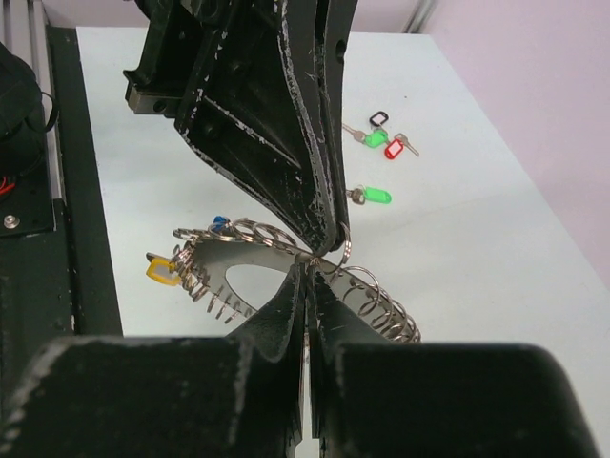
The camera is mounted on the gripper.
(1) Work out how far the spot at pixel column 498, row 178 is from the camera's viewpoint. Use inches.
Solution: 26.0 in
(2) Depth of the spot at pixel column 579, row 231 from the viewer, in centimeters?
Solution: 62.3 cm
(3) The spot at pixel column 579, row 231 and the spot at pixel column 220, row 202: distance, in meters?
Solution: 0.590 m
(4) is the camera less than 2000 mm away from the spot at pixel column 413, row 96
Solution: yes
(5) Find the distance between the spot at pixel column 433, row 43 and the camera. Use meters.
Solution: 0.823 m
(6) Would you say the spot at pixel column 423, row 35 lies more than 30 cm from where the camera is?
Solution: yes
